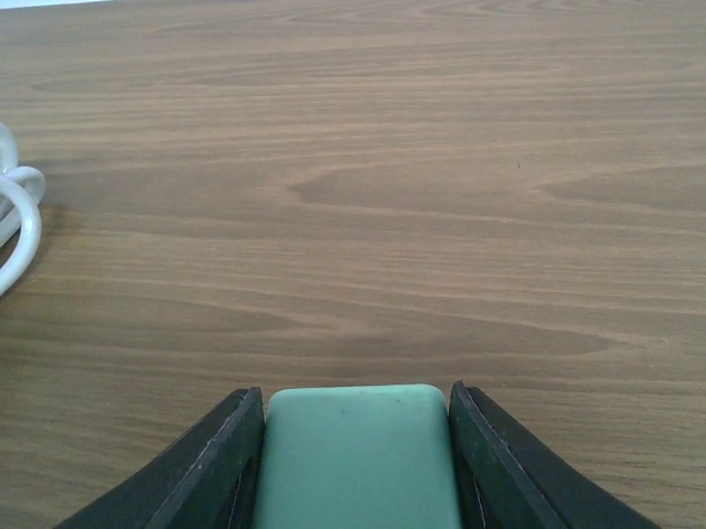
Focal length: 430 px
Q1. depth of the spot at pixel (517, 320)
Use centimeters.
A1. Approximately 14.9 cm.

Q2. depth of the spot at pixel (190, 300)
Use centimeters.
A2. Approximately 16.9 cm.

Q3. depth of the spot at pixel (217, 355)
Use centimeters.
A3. Approximately 15.4 cm.

